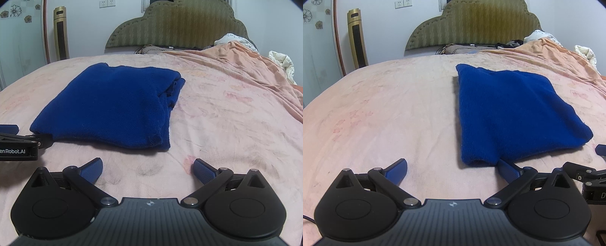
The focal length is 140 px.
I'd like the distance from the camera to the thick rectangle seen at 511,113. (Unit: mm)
Roughly 173 mm from the viewpoint.
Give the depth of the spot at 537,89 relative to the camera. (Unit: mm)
About 217 mm.
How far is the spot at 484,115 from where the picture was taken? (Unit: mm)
Its depth is about 169 mm.
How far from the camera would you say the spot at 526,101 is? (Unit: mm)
Roughly 196 mm.
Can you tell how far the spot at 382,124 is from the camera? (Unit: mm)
Roughly 199 mm.
